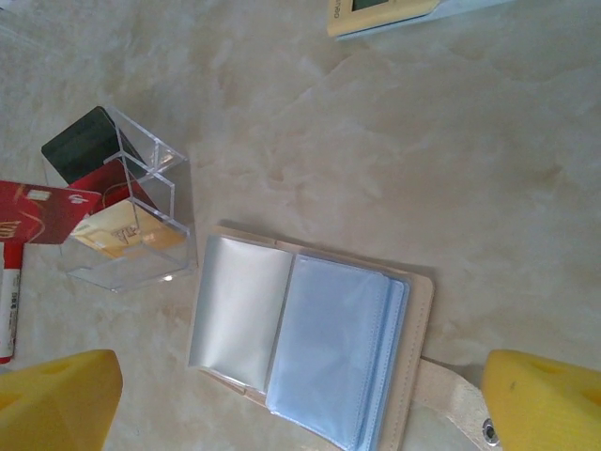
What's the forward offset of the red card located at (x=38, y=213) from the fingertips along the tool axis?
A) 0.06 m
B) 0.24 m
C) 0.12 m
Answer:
C) 0.12 m
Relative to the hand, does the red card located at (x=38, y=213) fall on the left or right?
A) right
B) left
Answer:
B) left
